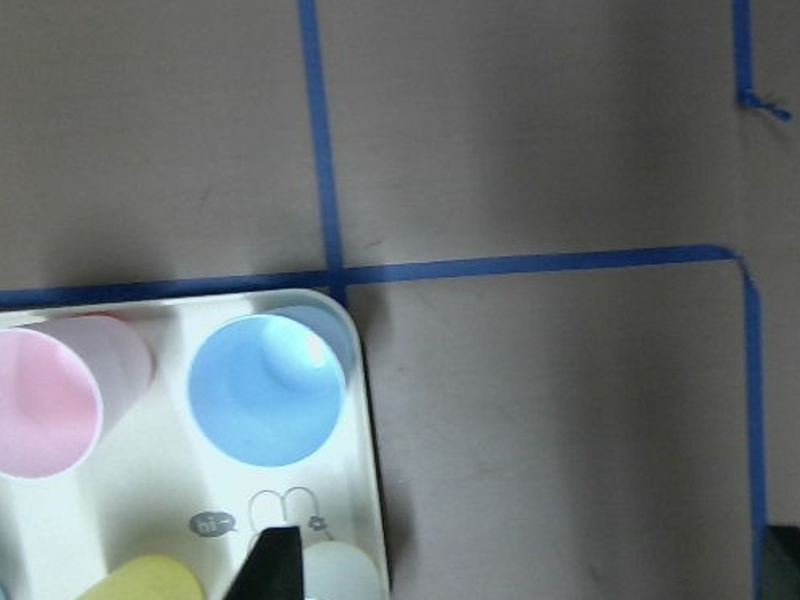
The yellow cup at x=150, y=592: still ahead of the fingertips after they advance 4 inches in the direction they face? yes
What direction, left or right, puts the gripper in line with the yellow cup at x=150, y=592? Pretty sure it's left.
